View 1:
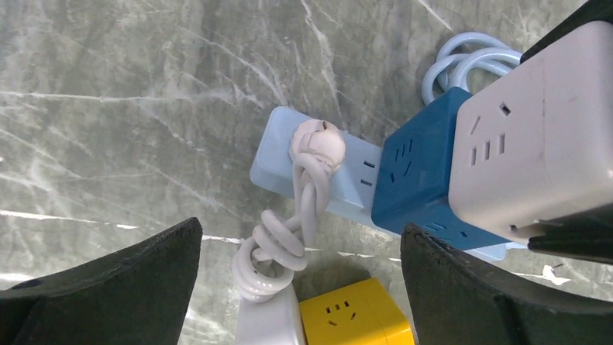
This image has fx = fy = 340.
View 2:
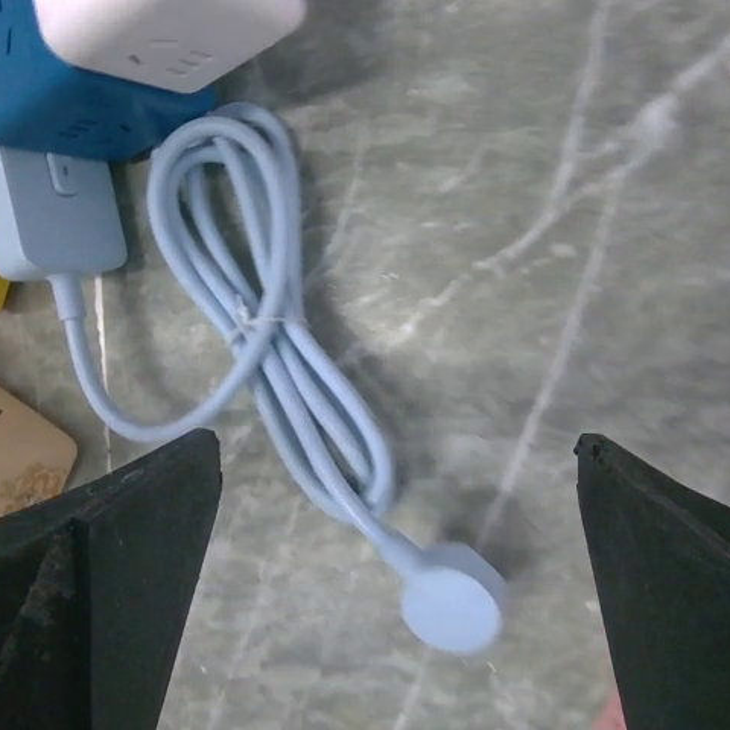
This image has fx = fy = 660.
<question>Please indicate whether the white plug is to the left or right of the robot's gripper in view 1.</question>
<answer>right</answer>
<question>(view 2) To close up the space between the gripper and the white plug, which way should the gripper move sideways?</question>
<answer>left</answer>
